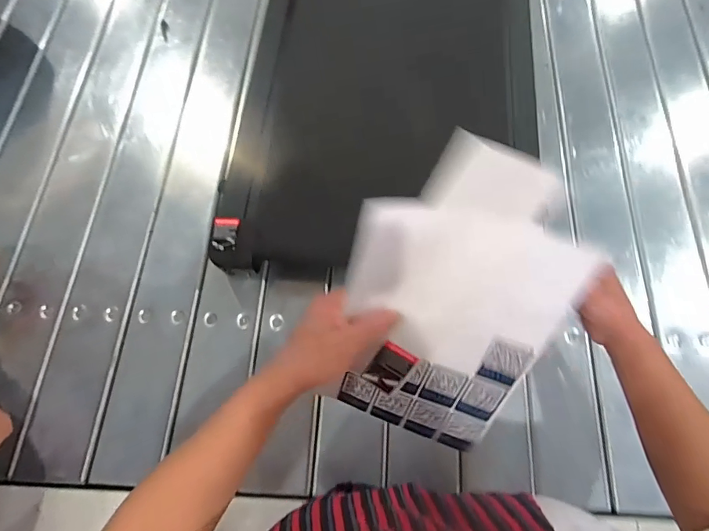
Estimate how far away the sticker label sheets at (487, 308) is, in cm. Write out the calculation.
Opposite edges: (532, 158), (363, 412)
True size ≈ 25.2 cm
Apparent size = √((532 - 363)² + (412 - 158)²) = 305 px
Focal length ≈ 440 px
Depth = focal length · true size / apparent size = 440 · 25.2 / 305 = 36.4 cm
